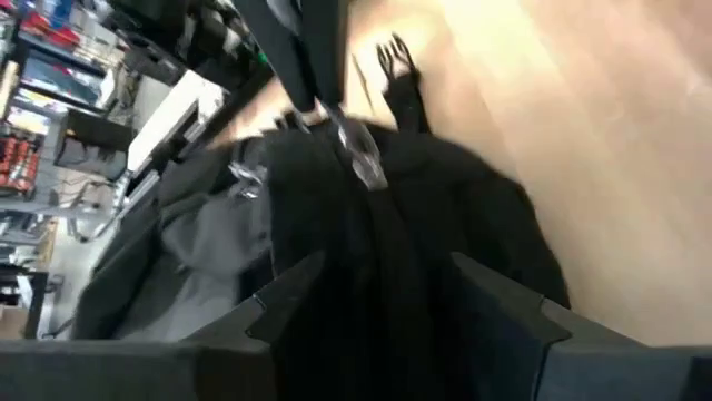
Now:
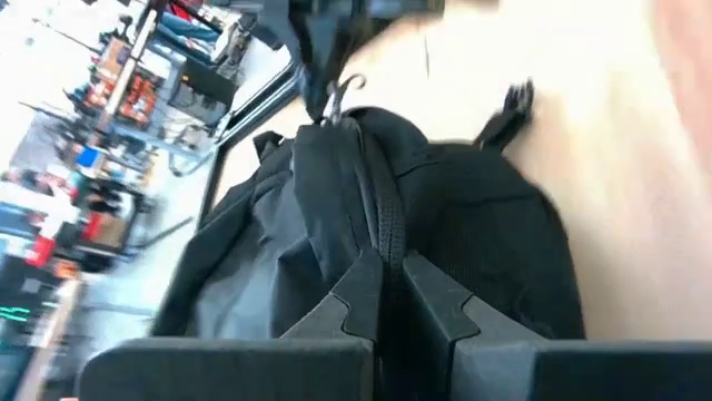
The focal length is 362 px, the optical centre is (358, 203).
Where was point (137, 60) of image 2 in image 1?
[3, 121]
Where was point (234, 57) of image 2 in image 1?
[125, 100]
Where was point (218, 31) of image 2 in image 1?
[101, 75]
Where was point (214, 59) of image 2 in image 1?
[101, 106]
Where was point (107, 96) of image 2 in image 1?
out of view
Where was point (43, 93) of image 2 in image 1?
out of view
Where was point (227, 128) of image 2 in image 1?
[123, 192]
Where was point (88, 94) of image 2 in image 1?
out of view
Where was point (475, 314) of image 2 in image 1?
on the gripper
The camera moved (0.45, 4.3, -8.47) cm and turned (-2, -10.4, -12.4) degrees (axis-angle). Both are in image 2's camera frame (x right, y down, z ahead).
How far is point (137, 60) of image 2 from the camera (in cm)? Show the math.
Same point in image 1: (3, 121)
Lens distortion: small
Without the rotation = (3, 121) rotated by (2, 10.4, 12.4) degrees = (133, 61)
Parallax in x = 133 - 137 = -4 px, too small to triangulate
Depth ≈ 313.8 cm
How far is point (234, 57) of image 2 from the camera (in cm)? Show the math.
Same point in image 1: (125, 100)
Lens distortion: small
Without the rotation = (125, 100) rotated by (2, 10.4, 12.4) degrees = (232, 58)
Parallax in x = 232 - 234 = -2 px, too small to triangulate
Depth ≈ 373.9 cm
